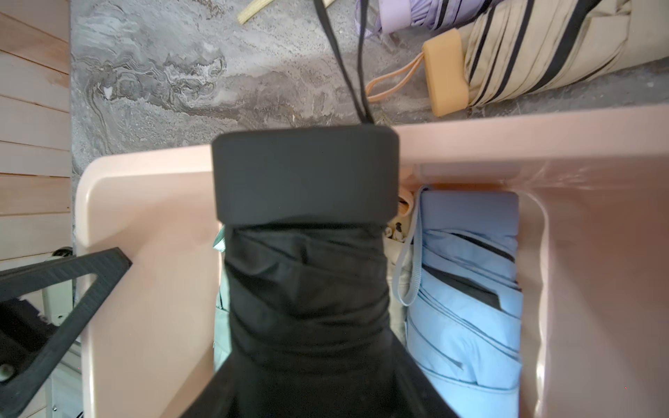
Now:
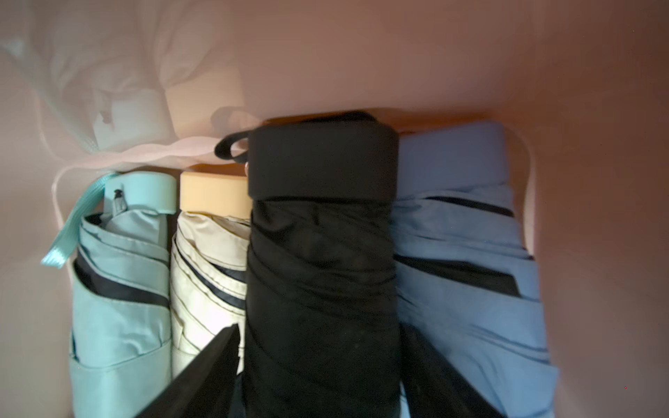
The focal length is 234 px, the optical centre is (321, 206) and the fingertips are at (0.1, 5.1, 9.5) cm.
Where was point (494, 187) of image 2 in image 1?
[502, 237]
